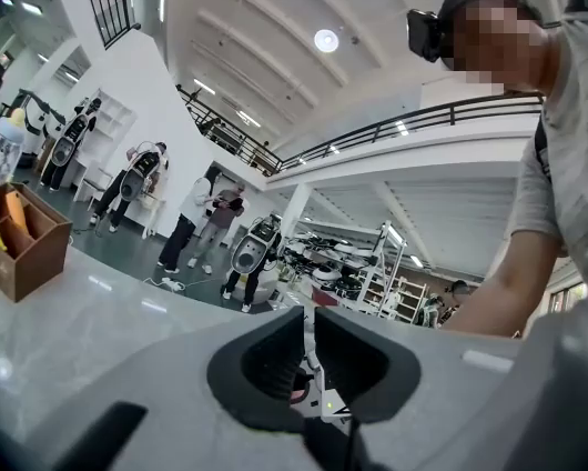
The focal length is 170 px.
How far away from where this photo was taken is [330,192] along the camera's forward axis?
413.6 cm

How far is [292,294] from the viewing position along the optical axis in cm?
275.4

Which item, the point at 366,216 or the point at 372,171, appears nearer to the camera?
the point at 372,171

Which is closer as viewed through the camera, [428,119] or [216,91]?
[428,119]

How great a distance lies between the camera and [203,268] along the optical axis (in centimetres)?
296.6

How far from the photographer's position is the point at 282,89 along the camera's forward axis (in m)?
5.203

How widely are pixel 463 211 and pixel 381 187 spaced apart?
157.0 centimetres

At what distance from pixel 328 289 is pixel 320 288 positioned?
5.41 inches

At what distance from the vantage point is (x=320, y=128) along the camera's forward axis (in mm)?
5264

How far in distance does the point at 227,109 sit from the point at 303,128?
4.123m

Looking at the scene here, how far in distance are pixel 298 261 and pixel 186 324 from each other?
258.6 centimetres

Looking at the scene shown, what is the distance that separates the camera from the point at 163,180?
113.46 inches

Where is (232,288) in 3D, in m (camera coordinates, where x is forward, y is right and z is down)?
(2.351, -0.900, 0.772)

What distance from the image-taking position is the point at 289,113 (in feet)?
20.851

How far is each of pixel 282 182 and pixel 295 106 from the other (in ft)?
13.488

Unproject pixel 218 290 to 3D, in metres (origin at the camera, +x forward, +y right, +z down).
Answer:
(2.419, -1.161, 0.843)

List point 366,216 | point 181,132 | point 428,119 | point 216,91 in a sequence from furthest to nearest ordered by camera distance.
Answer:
point 216,91 → point 366,216 → point 181,132 → point 428,119

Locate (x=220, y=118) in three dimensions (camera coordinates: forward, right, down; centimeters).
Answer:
(460.3, -251.8, -381.8)

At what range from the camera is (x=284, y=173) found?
14.520 feet

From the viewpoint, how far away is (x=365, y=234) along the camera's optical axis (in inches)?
81.62

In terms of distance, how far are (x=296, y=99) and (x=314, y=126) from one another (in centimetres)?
165.5

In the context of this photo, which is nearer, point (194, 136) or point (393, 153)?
point (393, 153)

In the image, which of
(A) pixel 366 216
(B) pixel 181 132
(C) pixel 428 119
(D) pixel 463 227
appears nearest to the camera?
(C) pixel 428 119
